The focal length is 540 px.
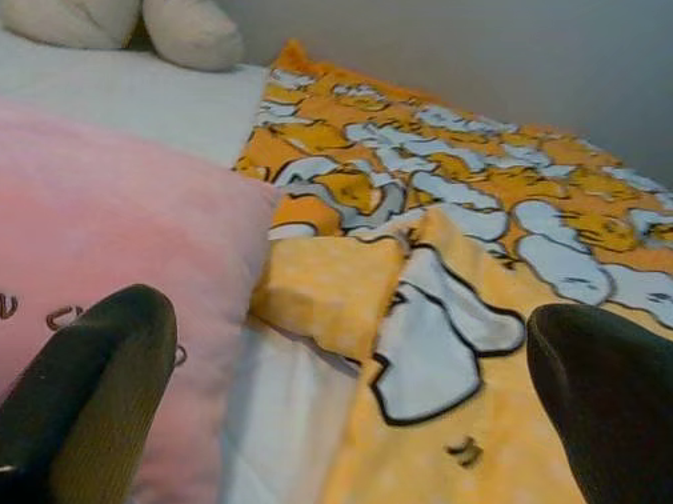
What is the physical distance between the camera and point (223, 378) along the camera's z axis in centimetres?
28.3

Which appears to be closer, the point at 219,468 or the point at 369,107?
the point at 219,468

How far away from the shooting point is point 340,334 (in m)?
0.395

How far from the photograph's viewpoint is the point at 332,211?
602 mm

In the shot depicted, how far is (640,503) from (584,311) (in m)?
0.032

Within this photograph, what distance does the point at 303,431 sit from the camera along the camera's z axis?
13.76 inches

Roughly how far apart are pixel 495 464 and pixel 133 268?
0.235m

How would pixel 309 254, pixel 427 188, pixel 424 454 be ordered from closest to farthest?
pixel 424 454, pixel 309 254, pixel 427 188

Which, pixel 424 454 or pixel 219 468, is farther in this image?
pixel 424 454

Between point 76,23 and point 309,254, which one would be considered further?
point 76,23

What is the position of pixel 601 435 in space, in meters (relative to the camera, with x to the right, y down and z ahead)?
(0.040, 0.028, 0.083)

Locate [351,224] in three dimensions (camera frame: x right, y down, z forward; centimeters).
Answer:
(1.5, -3.0, 61.6)

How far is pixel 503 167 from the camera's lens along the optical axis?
0.983 m

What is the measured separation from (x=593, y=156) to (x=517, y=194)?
48.8cm

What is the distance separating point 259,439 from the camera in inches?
13.38

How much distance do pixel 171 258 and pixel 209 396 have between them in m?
0.077

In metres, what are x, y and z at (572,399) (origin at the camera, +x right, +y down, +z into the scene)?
(0.039, 0.024, 0.091)

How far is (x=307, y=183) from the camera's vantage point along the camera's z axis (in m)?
0.679

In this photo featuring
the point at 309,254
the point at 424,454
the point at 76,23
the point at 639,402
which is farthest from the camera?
the point at 76,23

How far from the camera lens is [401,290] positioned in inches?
16.11

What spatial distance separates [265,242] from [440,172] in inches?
20.10

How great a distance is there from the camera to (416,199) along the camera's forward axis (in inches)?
28.74

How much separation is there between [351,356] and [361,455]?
3.64 inches
